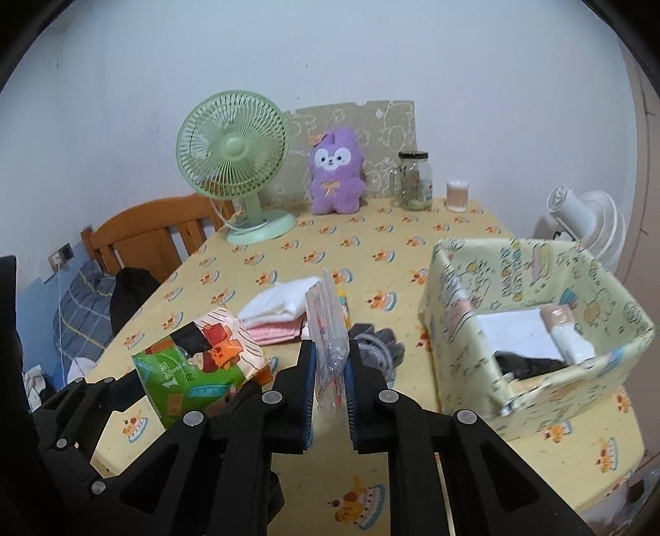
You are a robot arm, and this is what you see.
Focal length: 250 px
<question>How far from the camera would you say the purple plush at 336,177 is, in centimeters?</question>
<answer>56.1 cm</answer>
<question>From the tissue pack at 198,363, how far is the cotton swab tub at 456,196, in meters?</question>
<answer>0.610 m</answer>
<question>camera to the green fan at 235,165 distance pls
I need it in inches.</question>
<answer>15.8 in</answer>
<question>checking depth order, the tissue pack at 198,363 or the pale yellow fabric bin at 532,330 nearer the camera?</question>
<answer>the tissue pack</answer>
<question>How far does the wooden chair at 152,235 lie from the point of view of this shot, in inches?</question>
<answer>31.5 in</answer>
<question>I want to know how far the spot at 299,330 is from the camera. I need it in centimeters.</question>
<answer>25.7 cm</answer>
